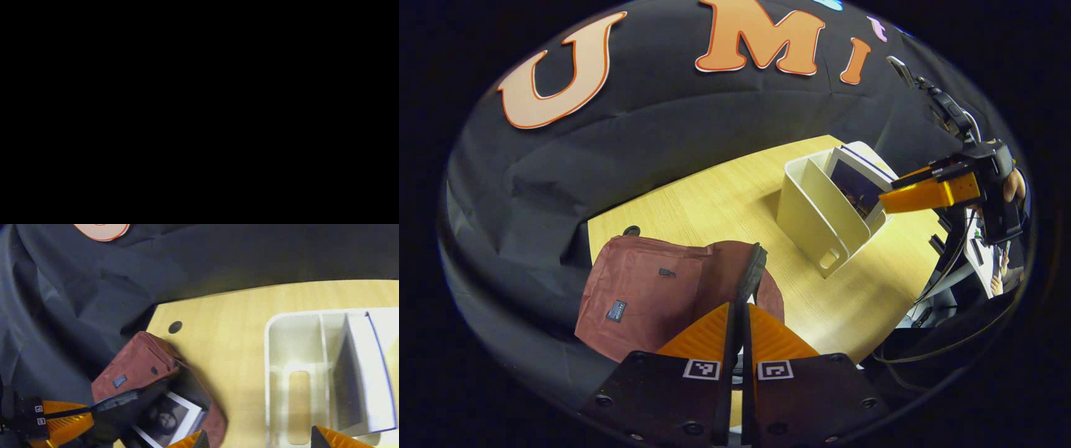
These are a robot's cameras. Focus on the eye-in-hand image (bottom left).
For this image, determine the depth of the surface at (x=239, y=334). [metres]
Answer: 0.55 m
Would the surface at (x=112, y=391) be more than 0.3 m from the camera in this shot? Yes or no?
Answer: yes
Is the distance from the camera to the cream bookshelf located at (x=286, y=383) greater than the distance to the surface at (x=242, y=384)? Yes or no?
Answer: no
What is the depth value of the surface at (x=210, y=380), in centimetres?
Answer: 51 cm
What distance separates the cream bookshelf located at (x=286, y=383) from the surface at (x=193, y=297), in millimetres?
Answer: 471 mm
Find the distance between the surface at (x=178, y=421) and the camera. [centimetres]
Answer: 42 cm
